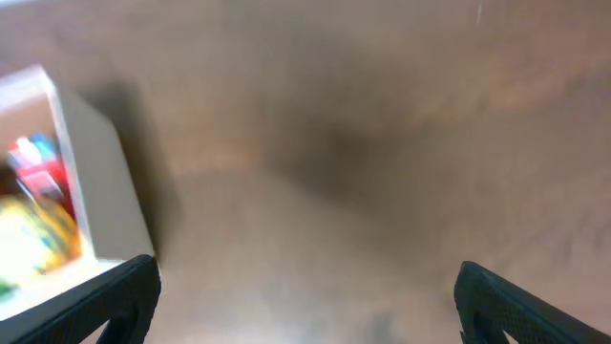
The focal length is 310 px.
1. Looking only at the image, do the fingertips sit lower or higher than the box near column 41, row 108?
The fingertips are lower in the image.
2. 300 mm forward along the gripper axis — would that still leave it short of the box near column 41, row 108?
no
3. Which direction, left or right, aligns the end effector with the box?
Left, that's it.
